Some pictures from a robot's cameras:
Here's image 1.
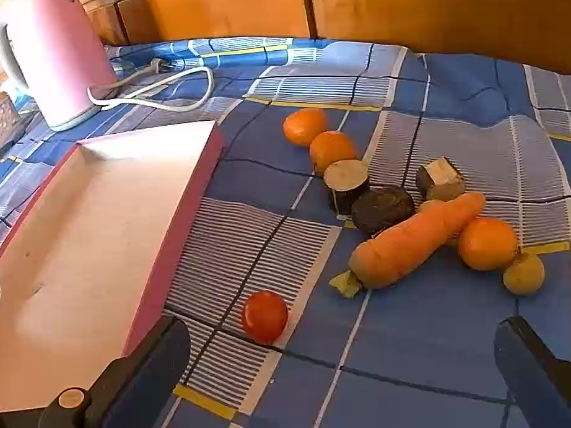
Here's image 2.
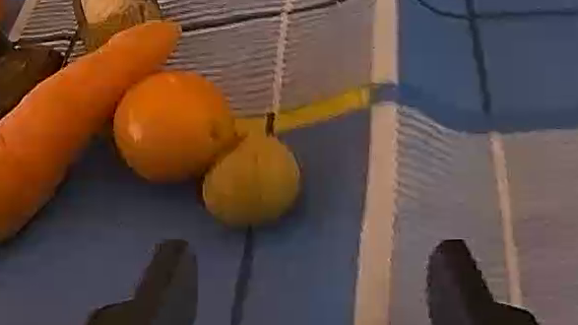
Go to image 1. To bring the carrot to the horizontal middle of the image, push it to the left.
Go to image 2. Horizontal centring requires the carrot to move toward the right.
